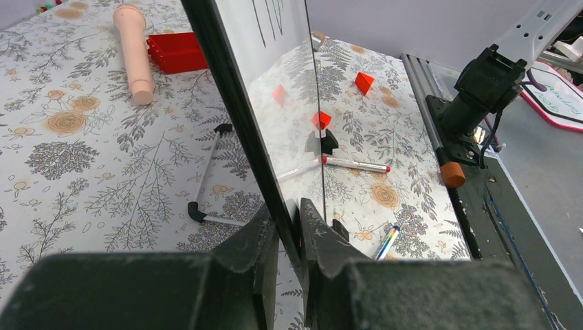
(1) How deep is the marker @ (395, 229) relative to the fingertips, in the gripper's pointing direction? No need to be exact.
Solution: 0.09 metres
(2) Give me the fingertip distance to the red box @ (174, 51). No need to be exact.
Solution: 0.44 metres
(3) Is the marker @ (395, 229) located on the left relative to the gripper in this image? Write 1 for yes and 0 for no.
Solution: 0
